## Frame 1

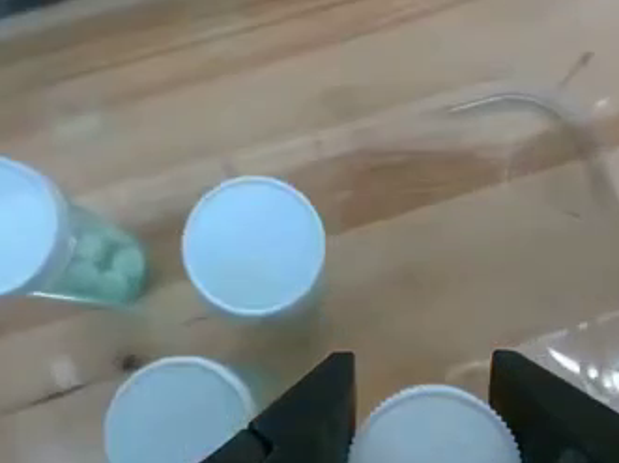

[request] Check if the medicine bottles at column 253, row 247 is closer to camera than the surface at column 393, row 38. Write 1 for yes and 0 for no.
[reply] 1
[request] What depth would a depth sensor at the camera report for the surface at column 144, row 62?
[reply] 18.8 centimetres
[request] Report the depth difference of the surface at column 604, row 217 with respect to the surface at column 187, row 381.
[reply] 3.0 centimetres
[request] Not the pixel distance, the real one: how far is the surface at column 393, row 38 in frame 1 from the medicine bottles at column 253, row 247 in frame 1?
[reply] 10.5 centimetres
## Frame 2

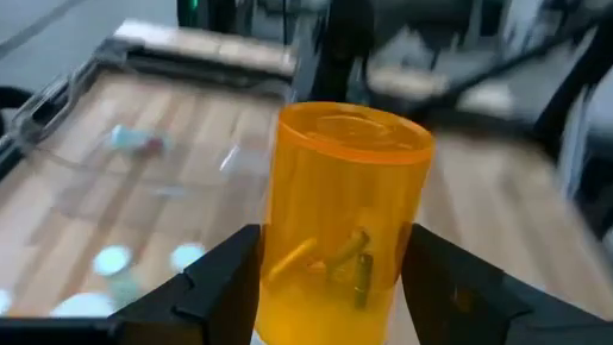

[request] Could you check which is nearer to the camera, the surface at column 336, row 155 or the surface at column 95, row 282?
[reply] The surface at column 336, row 155
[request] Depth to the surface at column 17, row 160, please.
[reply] 44.4 centimetres
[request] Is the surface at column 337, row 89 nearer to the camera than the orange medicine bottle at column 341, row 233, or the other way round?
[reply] The orange medicine bottle at column 341, row 233
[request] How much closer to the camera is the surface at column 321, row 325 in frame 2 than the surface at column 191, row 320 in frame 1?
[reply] 8.3 centimetres
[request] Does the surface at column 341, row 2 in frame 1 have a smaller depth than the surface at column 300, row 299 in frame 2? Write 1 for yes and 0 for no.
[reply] 0
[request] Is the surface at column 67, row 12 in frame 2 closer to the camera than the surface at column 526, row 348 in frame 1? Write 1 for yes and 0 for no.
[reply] 0
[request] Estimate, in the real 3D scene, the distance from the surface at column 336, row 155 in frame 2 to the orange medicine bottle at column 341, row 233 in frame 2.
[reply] 1.8 centimetres
